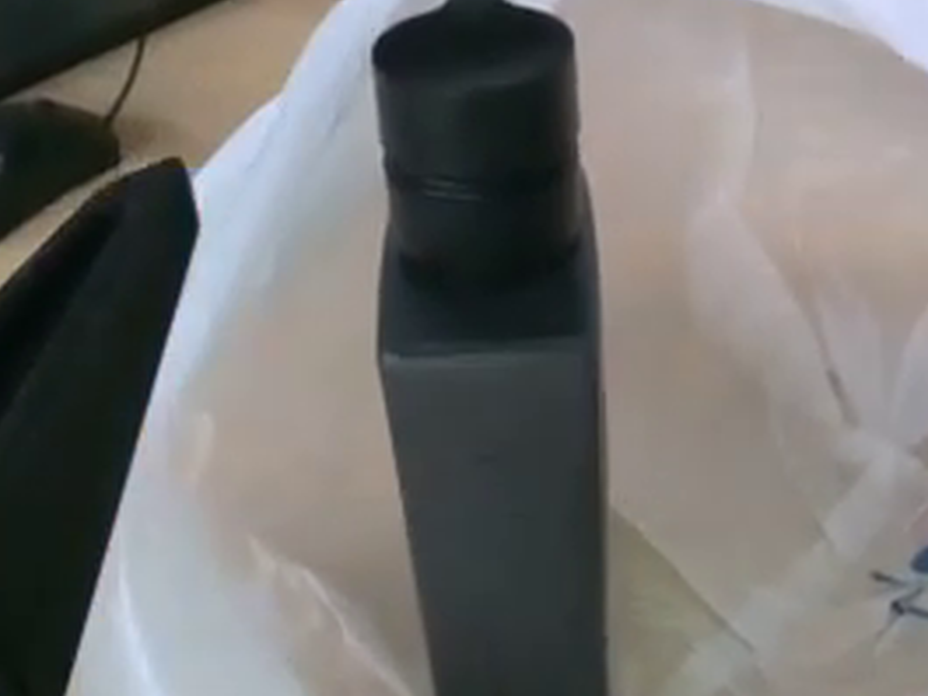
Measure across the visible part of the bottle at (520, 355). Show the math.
Physical size: about 3.2 cm
Endpoints: (379, 362), (599, 352)
Size in pixels = sqrt((599 - 379)^2 + (362 - 352)^2) = 220 px
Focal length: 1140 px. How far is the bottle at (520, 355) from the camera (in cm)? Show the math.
Depth = focal length * physical size / size in pixels = 1140 * 3.2 / 220 = 16.6 cm
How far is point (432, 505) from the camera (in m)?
0.180
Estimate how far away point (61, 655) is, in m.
0.086
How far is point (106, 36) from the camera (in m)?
0.500
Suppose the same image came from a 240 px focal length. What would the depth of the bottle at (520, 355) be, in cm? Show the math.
Depth = focal length * physical size / size in pixels = 240 * 3.2 / 220 = 3.5 cm
